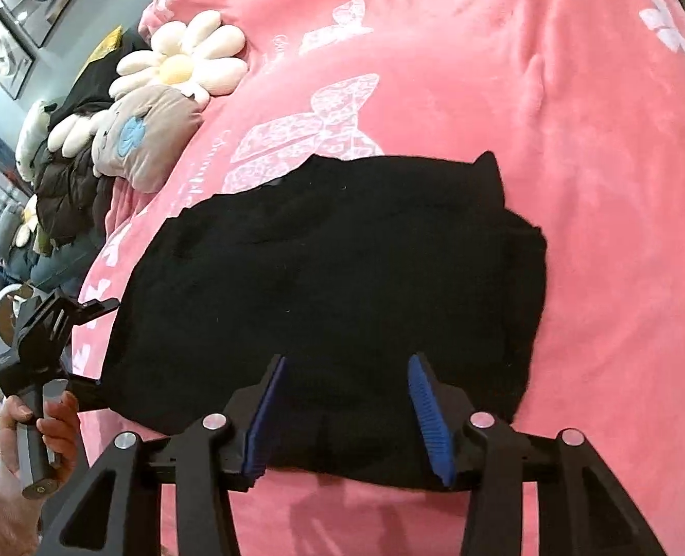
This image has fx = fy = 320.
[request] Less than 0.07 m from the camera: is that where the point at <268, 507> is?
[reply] no
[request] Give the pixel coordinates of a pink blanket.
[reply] <607, 176>
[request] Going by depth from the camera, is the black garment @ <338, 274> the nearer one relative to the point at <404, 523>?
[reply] no
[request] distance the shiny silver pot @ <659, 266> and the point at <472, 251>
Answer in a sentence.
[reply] This image doesn't seem to have a shiny silver pot in it.
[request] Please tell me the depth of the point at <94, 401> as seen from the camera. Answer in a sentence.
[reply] I'd say 0.263 m.
